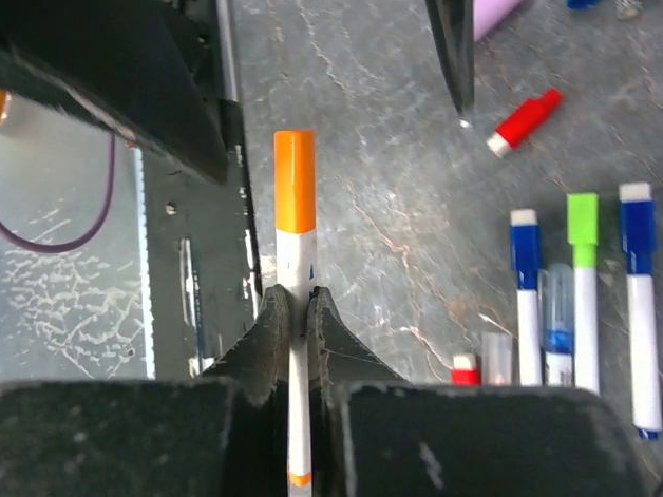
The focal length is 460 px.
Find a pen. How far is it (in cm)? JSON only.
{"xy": [637, 204], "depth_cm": 20.3}
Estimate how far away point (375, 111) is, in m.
0.295
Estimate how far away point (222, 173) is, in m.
0.151
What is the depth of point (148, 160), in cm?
41.5
